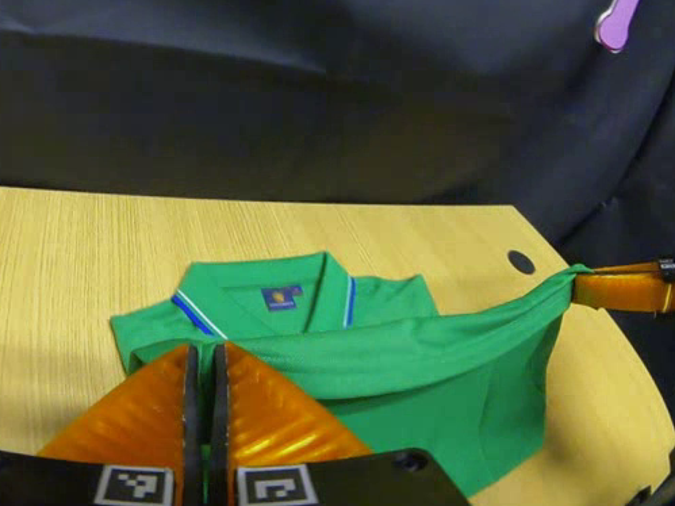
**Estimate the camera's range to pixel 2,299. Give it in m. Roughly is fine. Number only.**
0.24

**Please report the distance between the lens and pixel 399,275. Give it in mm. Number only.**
460

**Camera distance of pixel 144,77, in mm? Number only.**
296

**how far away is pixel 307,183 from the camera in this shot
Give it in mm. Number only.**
480

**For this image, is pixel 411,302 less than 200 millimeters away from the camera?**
no

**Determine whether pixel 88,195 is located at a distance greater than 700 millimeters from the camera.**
no

